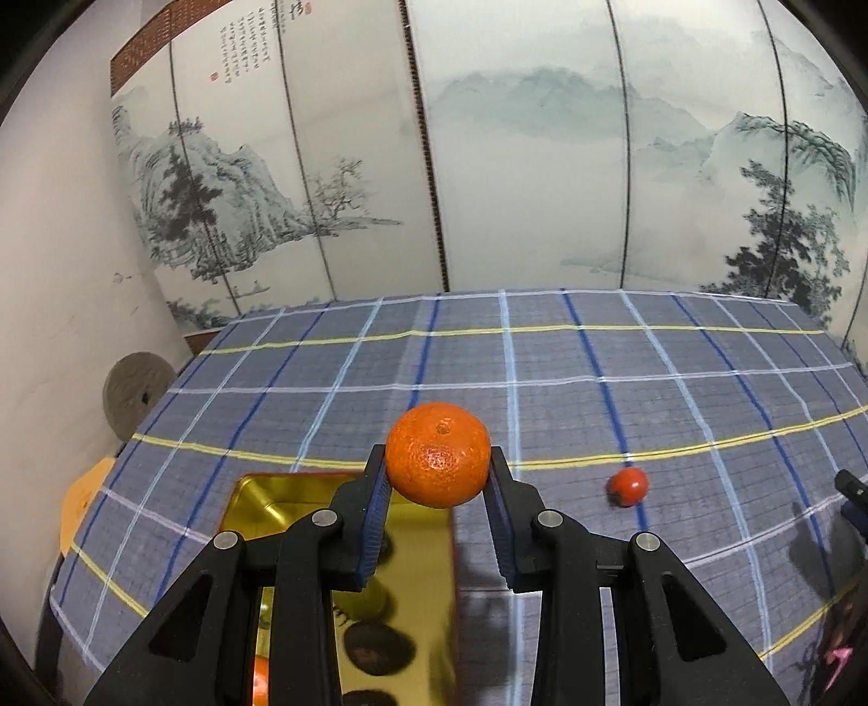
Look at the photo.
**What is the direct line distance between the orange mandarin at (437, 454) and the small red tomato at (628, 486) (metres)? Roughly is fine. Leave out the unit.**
0.20

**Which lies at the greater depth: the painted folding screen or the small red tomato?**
painted folding screen

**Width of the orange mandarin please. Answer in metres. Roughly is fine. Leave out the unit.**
0.03

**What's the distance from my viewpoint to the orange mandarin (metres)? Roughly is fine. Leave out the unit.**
0.10

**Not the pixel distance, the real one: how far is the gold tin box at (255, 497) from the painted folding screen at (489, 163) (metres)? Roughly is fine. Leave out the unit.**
0.79

